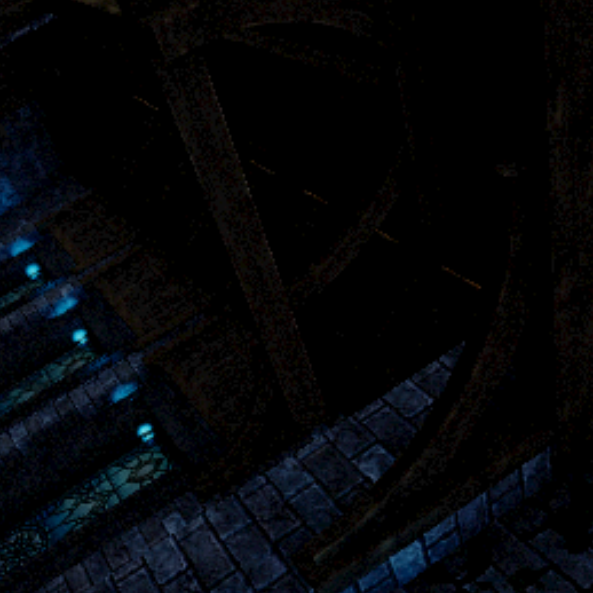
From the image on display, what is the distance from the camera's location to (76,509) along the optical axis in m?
9.00

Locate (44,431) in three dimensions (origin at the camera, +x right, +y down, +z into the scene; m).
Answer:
(-3.50, 1.90, 9.73)

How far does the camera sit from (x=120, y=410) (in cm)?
998

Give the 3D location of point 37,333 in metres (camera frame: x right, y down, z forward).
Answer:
(-4.40, 0.68, 12.22)

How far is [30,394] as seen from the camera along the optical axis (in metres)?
11.3

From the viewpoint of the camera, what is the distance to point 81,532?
8.21m

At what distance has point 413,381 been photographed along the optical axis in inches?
154

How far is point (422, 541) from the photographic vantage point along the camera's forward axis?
319 centimetres

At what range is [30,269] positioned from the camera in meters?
14.3

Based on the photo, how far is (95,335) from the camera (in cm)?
1139

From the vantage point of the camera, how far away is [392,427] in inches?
146
